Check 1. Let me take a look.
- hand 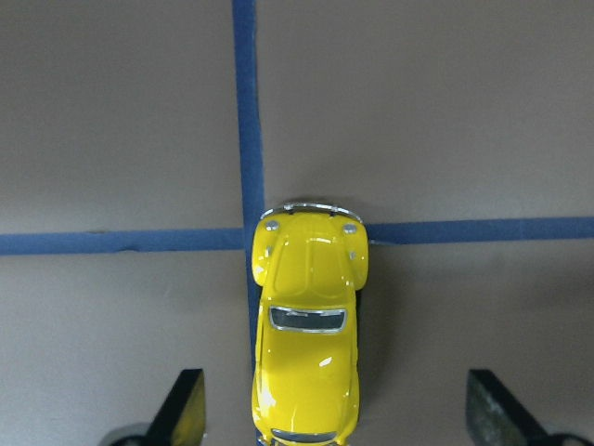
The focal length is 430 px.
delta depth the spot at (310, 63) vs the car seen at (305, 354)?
approximately 26 mm

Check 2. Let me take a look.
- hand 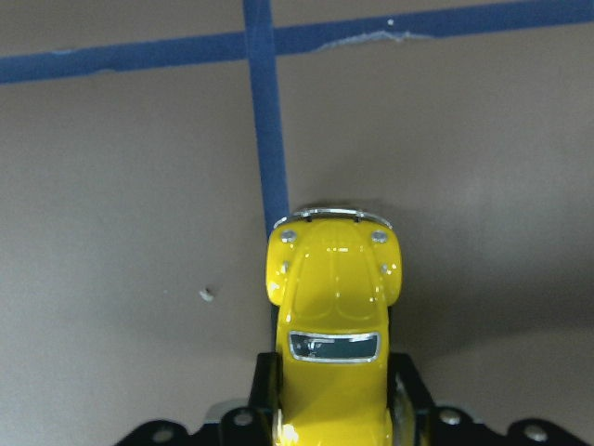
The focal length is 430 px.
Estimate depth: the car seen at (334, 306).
approximately 138 mm

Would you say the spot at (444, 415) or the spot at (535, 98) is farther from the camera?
the spot at (535, 98)

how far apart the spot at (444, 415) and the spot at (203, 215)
approximately 109 mm

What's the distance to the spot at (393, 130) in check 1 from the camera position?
approximately 186 mm

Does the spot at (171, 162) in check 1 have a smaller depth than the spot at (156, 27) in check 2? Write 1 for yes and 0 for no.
0

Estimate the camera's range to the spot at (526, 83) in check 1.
approximately 181 mm

